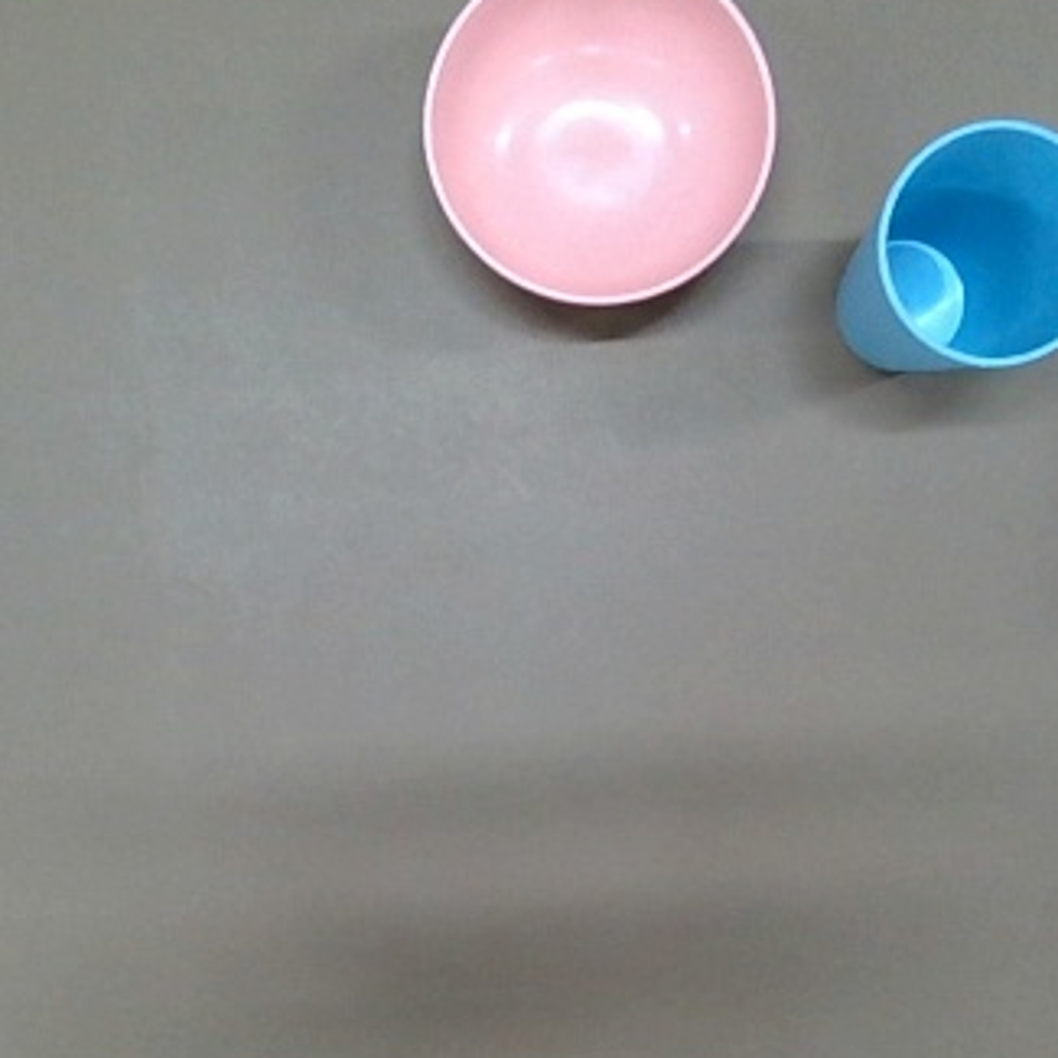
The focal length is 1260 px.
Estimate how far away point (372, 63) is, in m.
0.533
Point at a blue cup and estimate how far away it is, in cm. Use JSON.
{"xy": [984, 258], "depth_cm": 50.8}
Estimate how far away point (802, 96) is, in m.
0.532
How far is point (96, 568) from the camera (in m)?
0.554
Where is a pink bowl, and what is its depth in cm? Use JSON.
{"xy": [603, 125], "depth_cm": 52.1}
